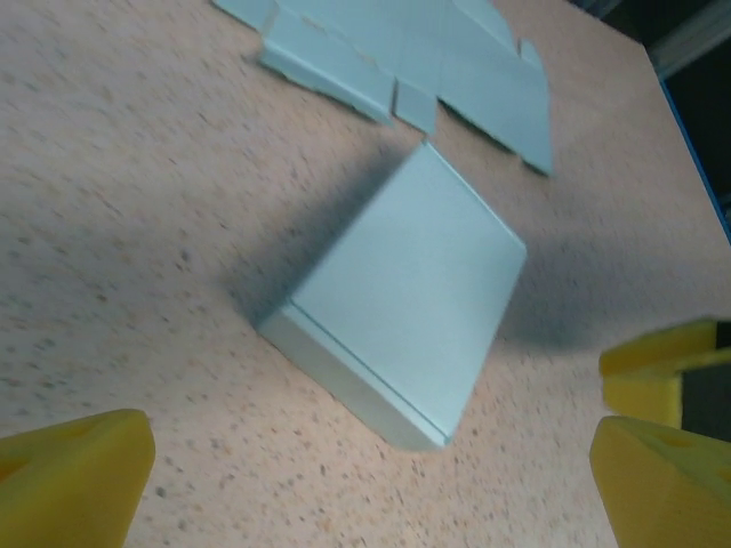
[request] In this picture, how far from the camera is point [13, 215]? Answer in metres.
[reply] Maybe 0.187 m.
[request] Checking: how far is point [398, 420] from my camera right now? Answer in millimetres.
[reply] About 211 mm from the camera.
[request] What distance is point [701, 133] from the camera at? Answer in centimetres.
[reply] Its depth is about 69.0 cm.
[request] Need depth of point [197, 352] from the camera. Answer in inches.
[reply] Depth: 8.1 in.
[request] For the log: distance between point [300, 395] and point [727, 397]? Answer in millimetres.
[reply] Around 184 mm, point to point.
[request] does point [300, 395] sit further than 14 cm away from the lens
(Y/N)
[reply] Y
